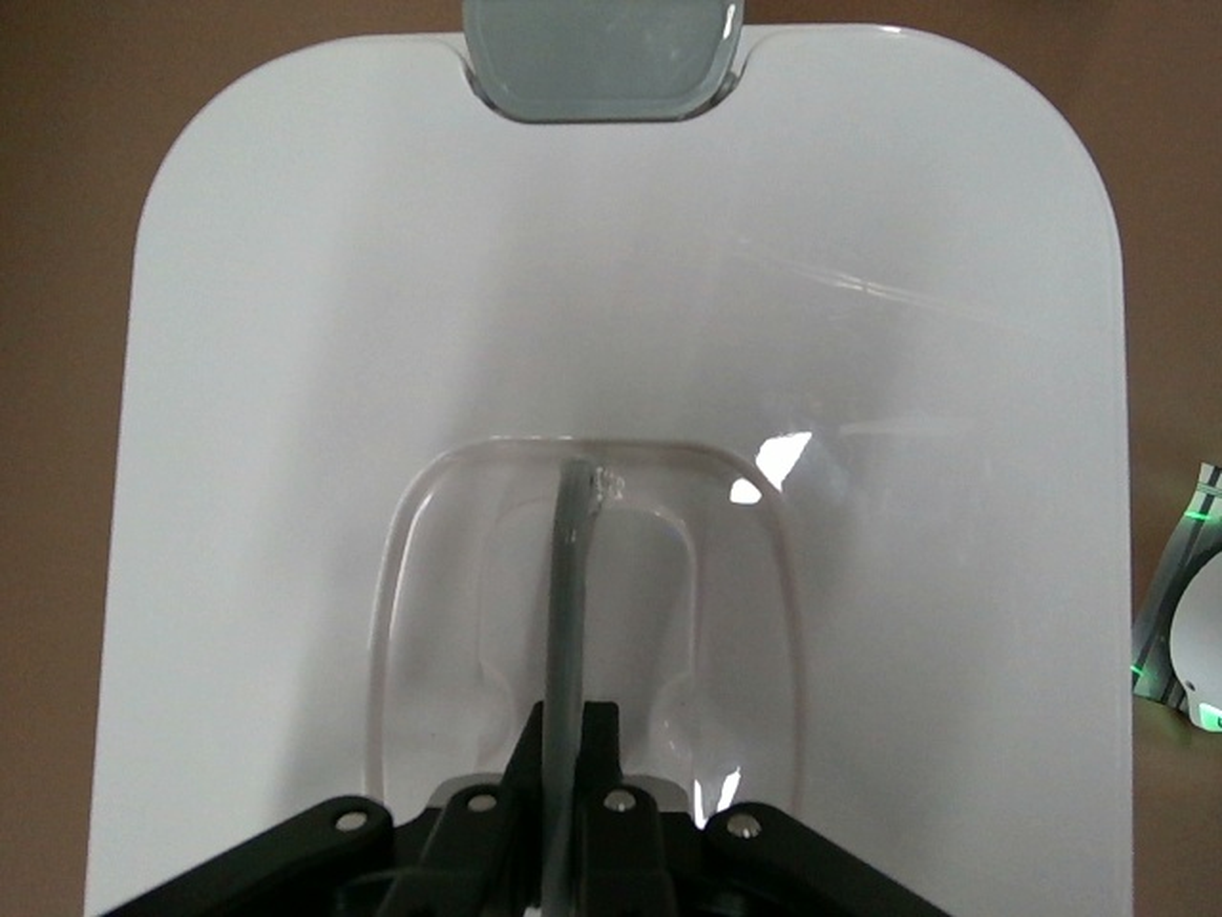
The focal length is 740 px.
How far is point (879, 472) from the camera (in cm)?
16.4
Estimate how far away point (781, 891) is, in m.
0.10
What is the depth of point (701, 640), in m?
0.17
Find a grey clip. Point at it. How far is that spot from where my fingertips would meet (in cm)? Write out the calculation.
Where the fingertips would meet: pixel (570, 746), depth: about 16.4 cm
Grey clip: pixel (602, 58), depth: about 16.3 cm
Ahead = object depth - fingertip depth = 16.3 - 16.4 = -0.1 cm
Right of the fingertips: about 0.7 cm
Down from the fingertips: about -15.3 cm
Distance = sqrt(ahead^2 + right^2 + down^2) = sqrt((-0.1)^2 + 0.7^2 + (-15.3)^2) = 15.3 cm
